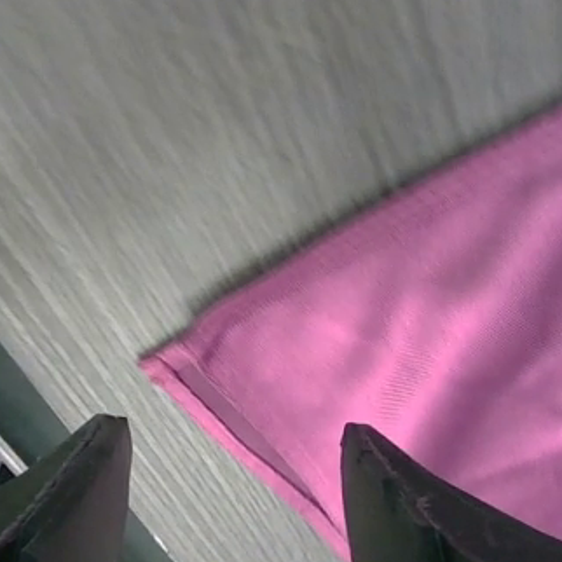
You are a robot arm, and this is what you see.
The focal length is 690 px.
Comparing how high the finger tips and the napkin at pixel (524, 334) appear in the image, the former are lower.
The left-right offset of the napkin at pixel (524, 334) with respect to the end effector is 3 inches to the right.
